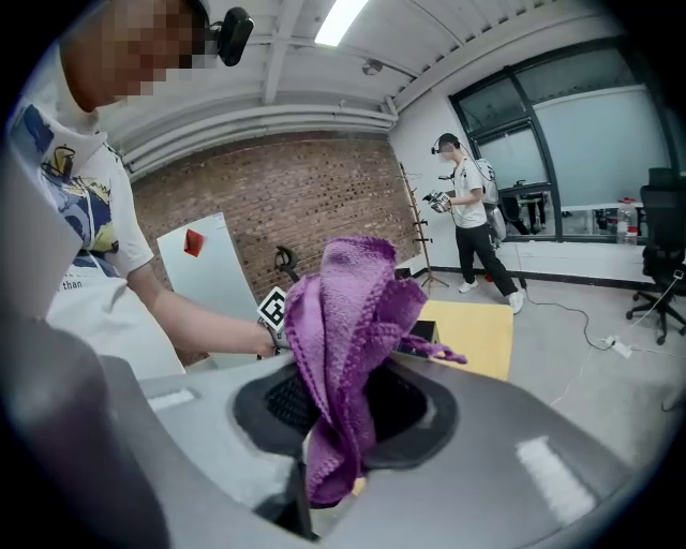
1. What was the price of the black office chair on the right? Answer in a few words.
Can't tell from the photo.
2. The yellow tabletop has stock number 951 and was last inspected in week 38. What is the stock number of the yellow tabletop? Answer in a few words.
Stock number 951
3. Check: the cloth at (348, 321) nearer than 0.1 m to camera? Answer yes or no.
Yes.
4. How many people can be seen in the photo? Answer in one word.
Two
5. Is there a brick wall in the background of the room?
Yes, a brick wall stretches across the background.
